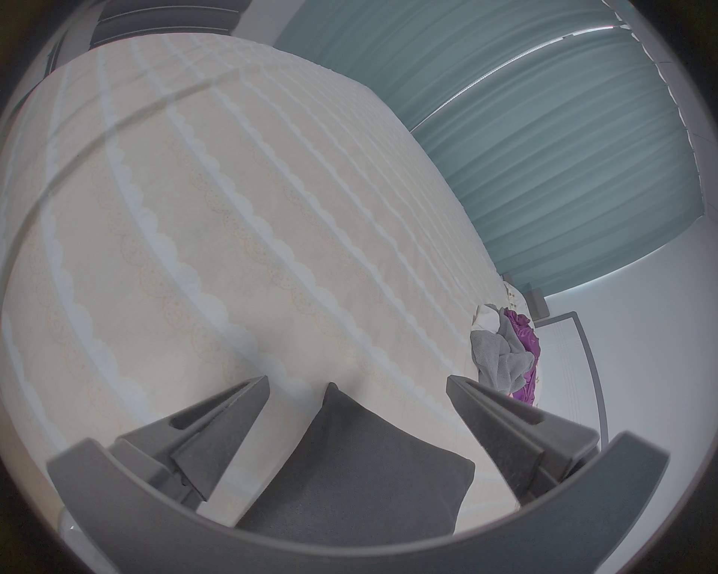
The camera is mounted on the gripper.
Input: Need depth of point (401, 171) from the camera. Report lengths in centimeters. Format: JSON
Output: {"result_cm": 44.9}
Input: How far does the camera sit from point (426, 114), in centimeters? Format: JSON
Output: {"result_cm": 97.0}
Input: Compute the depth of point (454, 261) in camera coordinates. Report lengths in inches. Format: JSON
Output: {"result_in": 18.4}
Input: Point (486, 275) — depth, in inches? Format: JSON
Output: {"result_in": 29.2}
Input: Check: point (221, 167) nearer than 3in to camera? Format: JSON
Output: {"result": false}
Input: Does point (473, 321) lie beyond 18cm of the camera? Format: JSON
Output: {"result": true}
